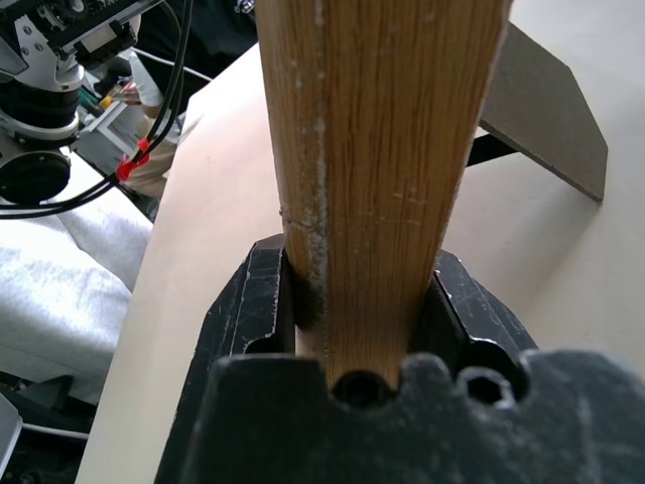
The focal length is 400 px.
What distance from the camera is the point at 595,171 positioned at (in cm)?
15.9

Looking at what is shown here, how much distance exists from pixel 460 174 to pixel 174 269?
1.069 ft

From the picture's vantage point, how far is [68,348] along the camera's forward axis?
473mm

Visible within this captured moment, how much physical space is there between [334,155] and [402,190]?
12 millimetres

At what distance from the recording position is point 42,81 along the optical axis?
259mm

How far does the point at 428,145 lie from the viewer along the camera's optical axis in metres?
0.061

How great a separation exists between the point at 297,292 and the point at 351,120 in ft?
0.119

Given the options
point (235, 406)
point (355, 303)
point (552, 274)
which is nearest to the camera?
point (235, 406)

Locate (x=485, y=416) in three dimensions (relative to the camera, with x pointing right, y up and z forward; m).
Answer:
(0.022, -0.023, 0.051)

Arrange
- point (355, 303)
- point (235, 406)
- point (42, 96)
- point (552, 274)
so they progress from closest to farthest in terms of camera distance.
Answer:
point (235, 406) → point (355, 303) → point (552, 274) → point (42, 96)

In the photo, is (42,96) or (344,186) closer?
(344,186)

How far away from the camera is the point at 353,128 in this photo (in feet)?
0.200

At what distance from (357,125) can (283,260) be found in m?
0.033

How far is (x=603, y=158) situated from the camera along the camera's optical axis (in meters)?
0.166

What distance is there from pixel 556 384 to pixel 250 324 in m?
0.045

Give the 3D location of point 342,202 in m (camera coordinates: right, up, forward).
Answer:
(0.004, 0.006, 0.062)

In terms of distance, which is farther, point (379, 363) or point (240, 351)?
point (379, 363)

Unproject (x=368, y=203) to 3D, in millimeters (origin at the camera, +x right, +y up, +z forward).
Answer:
(8, 6, 62)

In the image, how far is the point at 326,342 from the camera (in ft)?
0.284

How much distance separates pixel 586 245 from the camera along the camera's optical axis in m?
0.151

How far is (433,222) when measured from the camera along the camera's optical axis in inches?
2.54

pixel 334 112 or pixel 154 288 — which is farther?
pixel 154 288

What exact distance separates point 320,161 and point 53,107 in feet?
1.031
